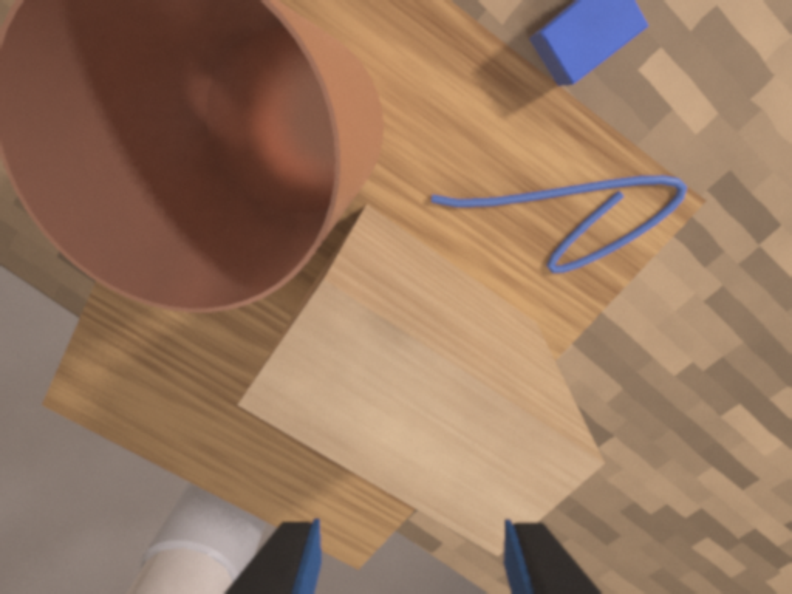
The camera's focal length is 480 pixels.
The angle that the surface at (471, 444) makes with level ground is 0°.
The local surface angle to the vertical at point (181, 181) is 0°.
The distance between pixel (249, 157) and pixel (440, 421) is 20 centimeters.
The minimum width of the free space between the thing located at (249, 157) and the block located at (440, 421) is 1 centimeter.
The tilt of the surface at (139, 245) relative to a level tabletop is 90°.
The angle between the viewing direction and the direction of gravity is 23°.
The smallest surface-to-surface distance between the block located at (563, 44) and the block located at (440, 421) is 12 centimeters.
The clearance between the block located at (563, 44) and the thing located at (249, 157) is 9 centimeters.
